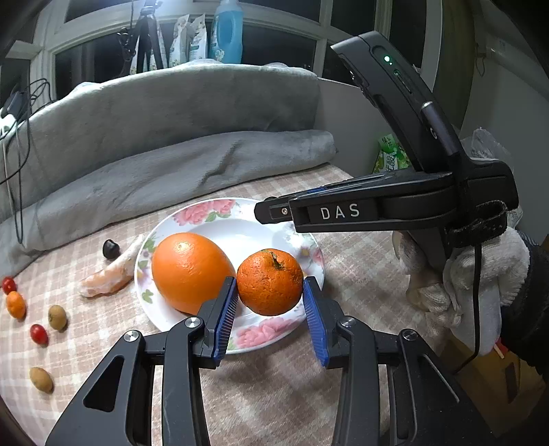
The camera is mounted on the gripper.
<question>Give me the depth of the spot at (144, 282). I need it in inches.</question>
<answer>Depth: 6.2in.</answer>
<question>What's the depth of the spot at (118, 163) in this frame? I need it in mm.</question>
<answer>237mm or so.</answer>
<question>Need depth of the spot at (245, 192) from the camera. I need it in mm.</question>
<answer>Roughly 326mm.</answer>
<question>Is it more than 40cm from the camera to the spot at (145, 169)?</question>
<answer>Nope.</answer>
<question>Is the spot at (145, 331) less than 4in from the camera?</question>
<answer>Nope.</answer>
